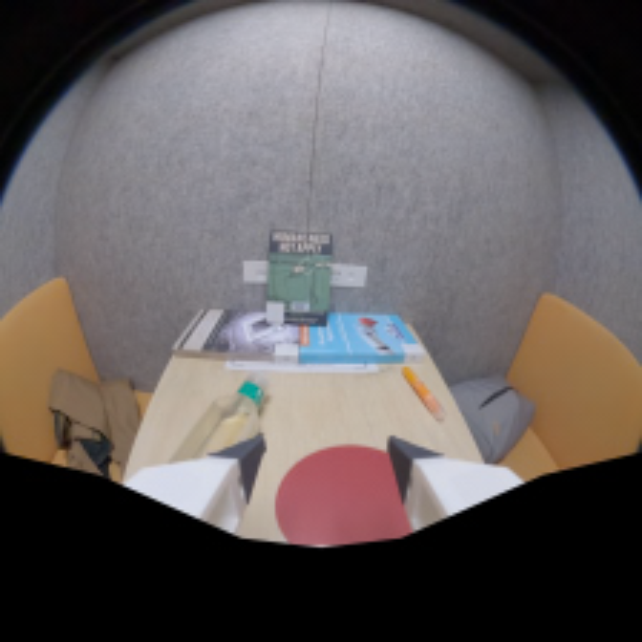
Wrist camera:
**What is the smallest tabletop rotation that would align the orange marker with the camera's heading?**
18 degrees.

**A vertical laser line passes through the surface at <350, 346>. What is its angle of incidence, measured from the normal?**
2 degrees.

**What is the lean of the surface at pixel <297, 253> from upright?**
17 degrees.

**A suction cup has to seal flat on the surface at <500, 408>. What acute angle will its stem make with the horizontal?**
78 degrees.

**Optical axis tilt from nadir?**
64 degrees.

